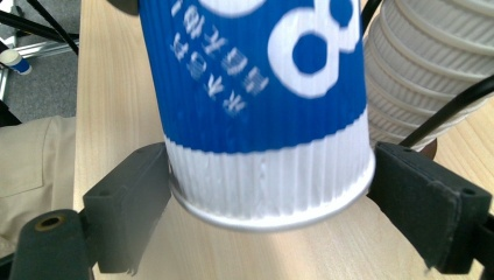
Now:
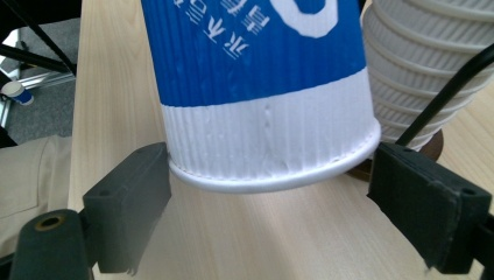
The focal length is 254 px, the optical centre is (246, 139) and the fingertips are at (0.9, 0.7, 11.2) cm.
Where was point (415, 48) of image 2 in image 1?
[416, 70]
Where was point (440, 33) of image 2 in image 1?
[442, 60]
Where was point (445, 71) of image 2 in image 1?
[443, 94]
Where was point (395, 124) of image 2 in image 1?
[391, 135]
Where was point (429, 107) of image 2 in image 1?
[425, 124]
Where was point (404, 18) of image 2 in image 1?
[409, 40]
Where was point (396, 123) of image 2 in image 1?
[392, 134]
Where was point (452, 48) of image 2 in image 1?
[451, 75]
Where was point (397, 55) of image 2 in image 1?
[399, 74]
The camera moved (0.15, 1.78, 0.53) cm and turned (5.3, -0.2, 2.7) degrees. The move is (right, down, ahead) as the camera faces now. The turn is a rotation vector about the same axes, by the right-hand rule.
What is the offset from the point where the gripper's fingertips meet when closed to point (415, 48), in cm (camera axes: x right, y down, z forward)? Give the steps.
In image 1: (416, 70)
Lens distortion: small
Without the rotation = (416, 70) rotated by (-5.3, 0.2, -2.7) degrees = (411, 87)
Disparity in y = 87 − 48 = 39 px
Pixels from centre = 87 − 139 = -52 px
Depth = (focal length × move down − pixels from centre × move ahead) / disparity = (254 × 1.78 − (-52) × 0.53) / 39 = (452.12 − (-27.56)) / 39 = 479.68 / 39 = 12.3 cm
Right of the camera = (x − centre x) × depth / focal length = (415 − 246) × 12.3 / 254 = 8.2 cm
Down from the camera = (y − centre y) × depth / focal length = (48 − 139) × 12.3 / 254 = -4.4 cm
Offset = (right, down, depth) − fingertips = (8.2, -4.4, 12.3) − (0.9, 0.7, 11.2) = (7.3, -5.1, 1.1) cm
Is that point where the fingertips would close? no
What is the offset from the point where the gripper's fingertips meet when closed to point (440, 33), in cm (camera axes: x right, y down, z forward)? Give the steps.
In image 1: (442, 60)
Lens distortion: small
Without the rotation = (442, 60) rotated by (-5.3, 0.2, -2.7) degrees = (435, 76)
Disparity in y = 76 − 33 = 43 px
Pixels from centre = 76 − 139 = -63 px
Depth = (focal length × move down − pixels from centre × move ahead) / disparity = (254 × 1.78 − (-63) × 0.53) / 43 = (452.12 − (-33.39)) / 43 = 485.51 / 43 = 11.3 cm
Right of the camera = (x − centre x) × depth / focal length = (440 − 246) × 11.3 / 254 = 8.6 cm
Down from the camera = (y − centre y) × depth / focal length = (33 − 139) × 11.3 / 254 = -4.7 cm
Offset = (right, down, depth) − fingertips = (8.6, -4.7, 11.3) − (0.9, 0.7, 11.2) = (7.7, -5.4, 0.1) cm
Is that point where the fingertips would close? no
